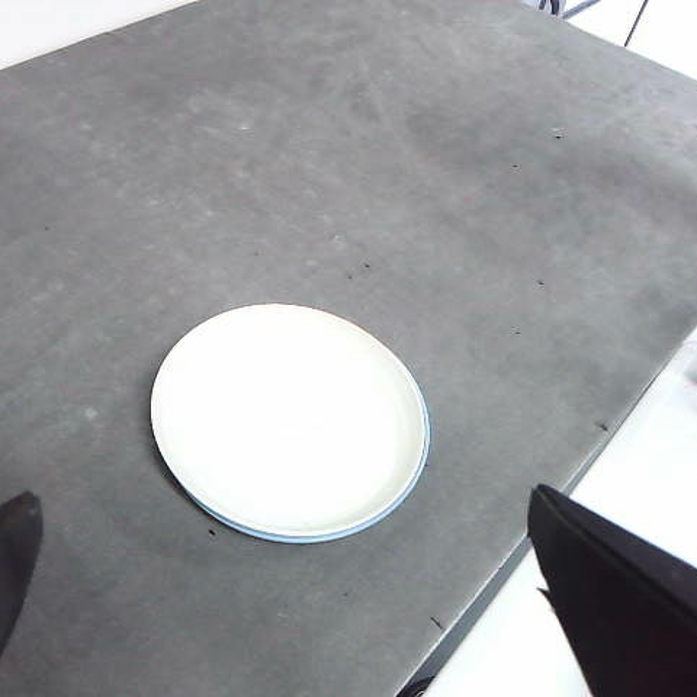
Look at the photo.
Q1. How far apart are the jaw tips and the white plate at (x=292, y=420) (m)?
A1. 0.387 metres.

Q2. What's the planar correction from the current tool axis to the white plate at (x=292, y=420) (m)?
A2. Right: 0.002 metres and down: 0.159 metres.

